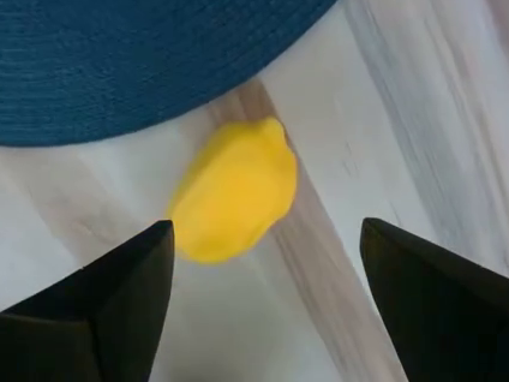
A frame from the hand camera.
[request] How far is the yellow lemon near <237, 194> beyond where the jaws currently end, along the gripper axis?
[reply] That'd be 1.4 inches.
